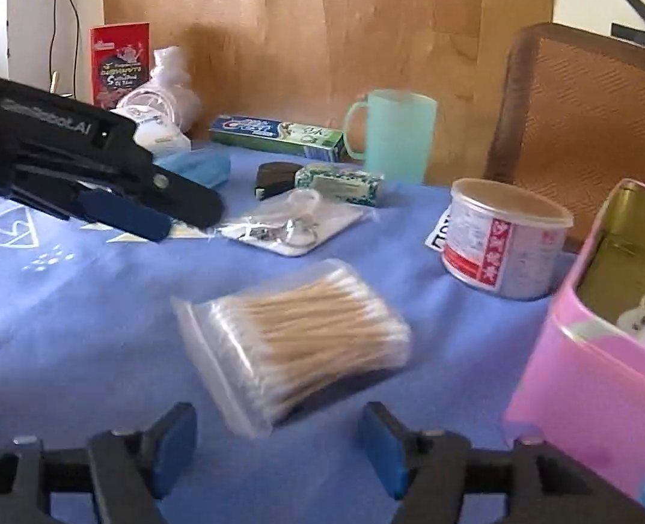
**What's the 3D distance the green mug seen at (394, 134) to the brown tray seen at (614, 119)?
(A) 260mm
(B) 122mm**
A

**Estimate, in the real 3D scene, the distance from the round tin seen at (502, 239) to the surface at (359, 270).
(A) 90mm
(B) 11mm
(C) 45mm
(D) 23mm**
A

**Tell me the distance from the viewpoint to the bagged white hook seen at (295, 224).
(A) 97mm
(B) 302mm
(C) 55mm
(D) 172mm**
B

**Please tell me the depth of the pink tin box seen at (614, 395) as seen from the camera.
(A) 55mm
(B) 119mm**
B

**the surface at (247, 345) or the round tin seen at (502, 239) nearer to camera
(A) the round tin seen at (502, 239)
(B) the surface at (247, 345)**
B

